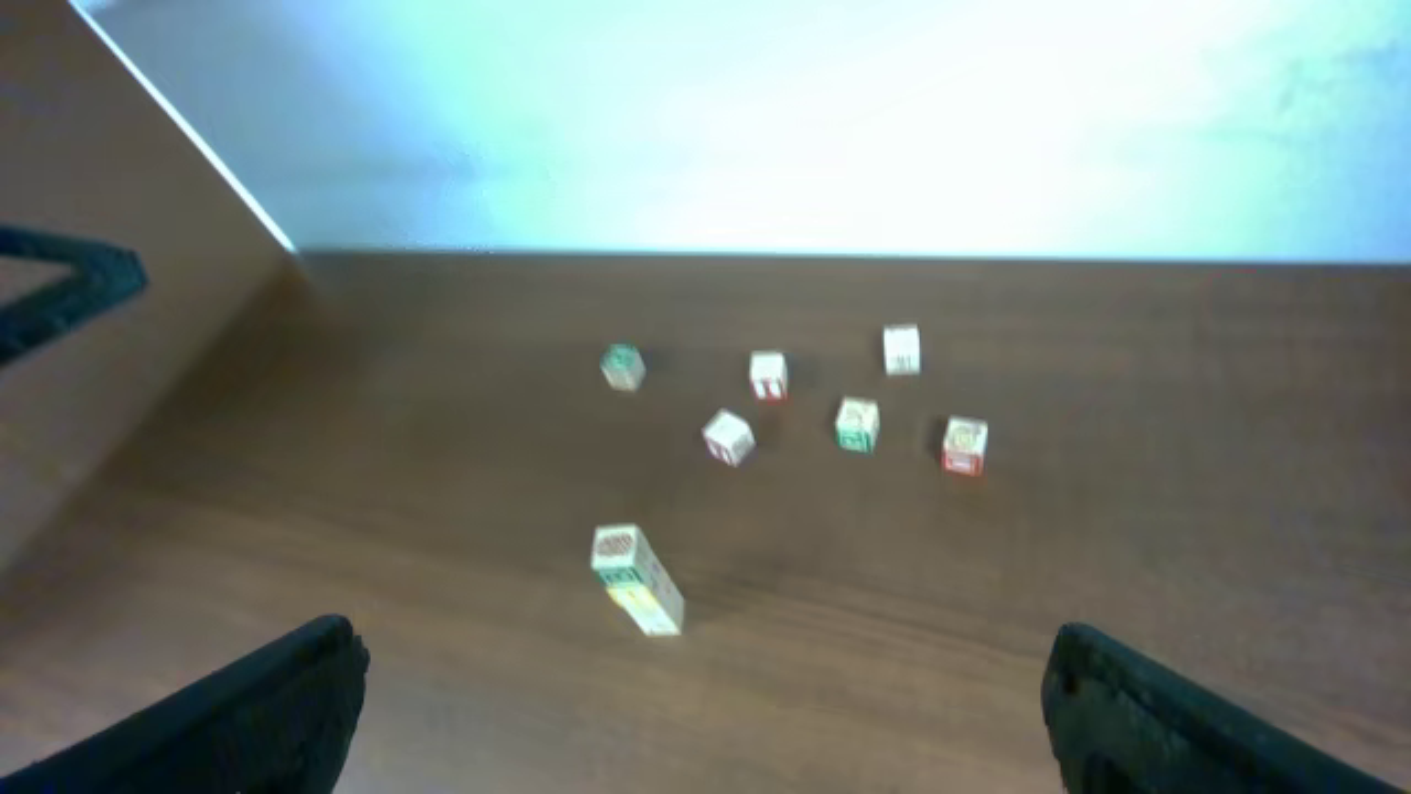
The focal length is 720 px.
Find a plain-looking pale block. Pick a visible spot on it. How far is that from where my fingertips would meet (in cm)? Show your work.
Where the fingertips would meet: at (697, 657), depth: about 9.5 cm
Plain-looking pale block: at (633, 576), depth: about 47.4 cm
Forward = object depth - fingertip depth = 47.4 - 9.5 = 37.9 cm
Right of the fingertips: about -4.3 cm
Down from the fingertips: about 8.6 cm
Distance = sqrt(forward^2 + right^2 + down^2) = sqrt(37.9^2 + (-4.3)^2 + 8.6^2) = 39.1 cm
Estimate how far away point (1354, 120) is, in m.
0.544
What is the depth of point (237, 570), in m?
0.702
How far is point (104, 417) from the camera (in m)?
0.874
